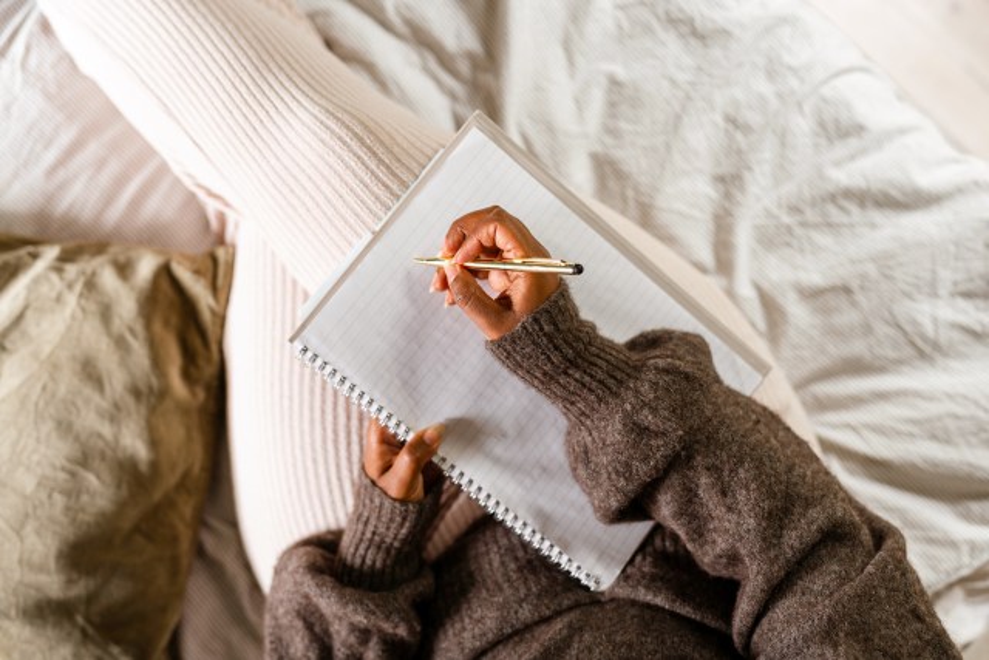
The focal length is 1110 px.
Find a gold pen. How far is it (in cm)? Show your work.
Pixel: (510, 265)
Edge pixels: (413, 260), (583, 268)
Apparent span = sqrt((583 - 413)**2 + (268 - 260)**2) = 170 px
Physical span ~ 11.4 cm
Distance from the camera = focal length * physical span / apparent span = 1110 * 11.4 / 170 = 74.4 cm
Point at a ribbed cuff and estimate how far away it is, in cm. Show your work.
Pixel: (564, 357)
Edge pixels: (516, 326), (620, 391)
Apparent span = sqrt((620 - 516)**2 + (391 - 326)**2) = 123 px
Physical span ~ 8.9 cm
Distance from the camera = focal length * physical span / apparent span = 1110 * 8.9 / 123 = 80.3 cm
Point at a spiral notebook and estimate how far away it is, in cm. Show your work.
Pixel: (458, 365)
Edge pixels: (407, 193), (620, 569)
Apparent span = sqrt((620 - 407)**2 + (569 - 193)**2) = 432 px
Physical span ~ 34.1 cm
Distance from the camera = focal length * physical span / apparent span = 1110 * 34.1 / 432 = 87.6 cm
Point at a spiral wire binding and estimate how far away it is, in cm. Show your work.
Pixel: (447, 470)
Edge pixels: (299, 347), (598, 588)
Apparent span = sqrt((598 - 299)**2 + (588 - 347)**2) = 384 px
Physical span ~ 30.8 cm
Distance from the camera = focal length * physical span / apparent span = 1110 * 30.8 / 384 = 89.0 cm
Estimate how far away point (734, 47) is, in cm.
118.9
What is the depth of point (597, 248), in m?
0.892
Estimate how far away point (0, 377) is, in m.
0.949
